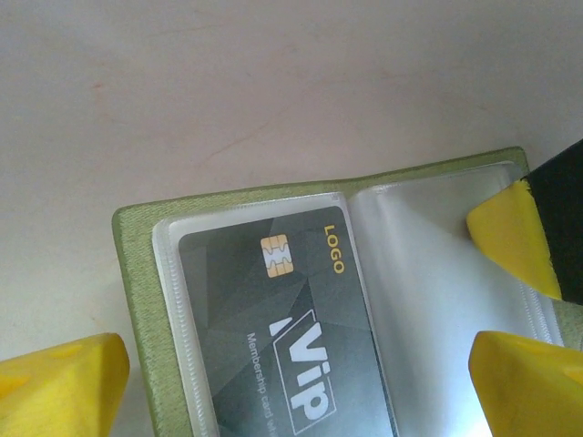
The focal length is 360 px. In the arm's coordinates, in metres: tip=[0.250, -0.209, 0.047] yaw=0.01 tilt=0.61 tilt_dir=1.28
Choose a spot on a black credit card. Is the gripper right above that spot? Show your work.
Black credit card: at (284, 332)
Where the gripper would land: (292, 345)
Gap right in the image ≈ -0.003 m
Gap up in the image ≈ 0.004 m
Image right, in the arm's axes = (cos(yaw), sin(yaw)) = (cos(0.01), sin(0.01)) = (1.000, 0.010)
Image up, in the arm's axes = (-sin(yaw), cos(yaw)) = (-0.010, 1.000)
Move = gap right · image right + gap up · image up = -0.003 · (1.000, 0.010) + 0.004 · (-0.010, 1.000) = (-0.003, 0.004) m
Target = tip + move = (0.250, -0.209) + (-0.003, 0.004) = (0.247, -0.205) m
Length of the move = √((-0.003)² + 0.004²) = 0.005 m
Lined up (within 0.02 m)? 0.005 < 0.02, so yes
